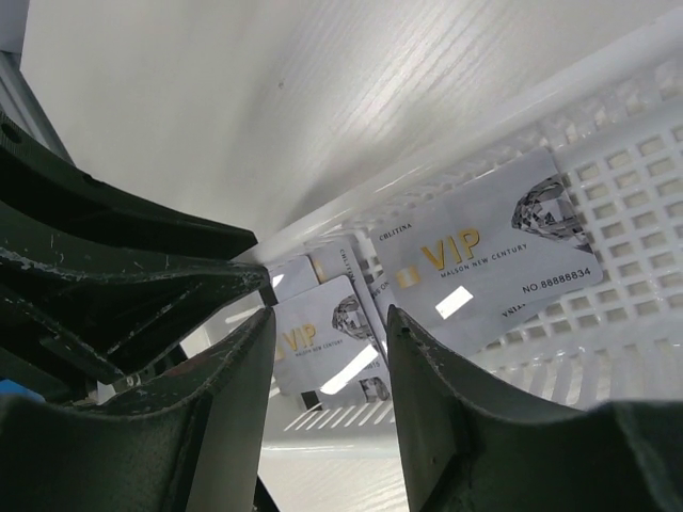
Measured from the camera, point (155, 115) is 298mm away.
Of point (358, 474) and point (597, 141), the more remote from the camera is point (358, 474).
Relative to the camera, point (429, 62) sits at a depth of 174mm.
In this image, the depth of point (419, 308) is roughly 193mm.
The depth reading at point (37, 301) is 142mm.
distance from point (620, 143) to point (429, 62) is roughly 80mm
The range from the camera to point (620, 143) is 139mm.
